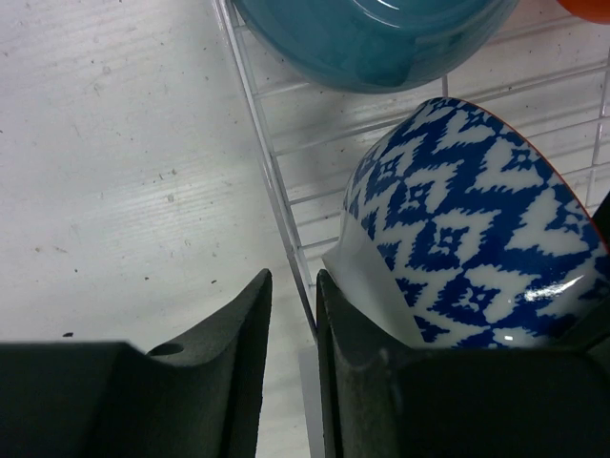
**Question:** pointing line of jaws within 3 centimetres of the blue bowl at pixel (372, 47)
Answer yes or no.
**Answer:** no

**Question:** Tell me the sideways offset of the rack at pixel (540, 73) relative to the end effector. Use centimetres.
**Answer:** 14.6 centimetres to the right

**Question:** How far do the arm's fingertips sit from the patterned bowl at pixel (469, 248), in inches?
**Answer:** around 3.0 inches

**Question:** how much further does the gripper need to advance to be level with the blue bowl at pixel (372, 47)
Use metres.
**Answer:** around 0.041 metres

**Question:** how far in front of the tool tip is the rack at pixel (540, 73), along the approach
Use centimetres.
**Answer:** around 13.4 centimetres

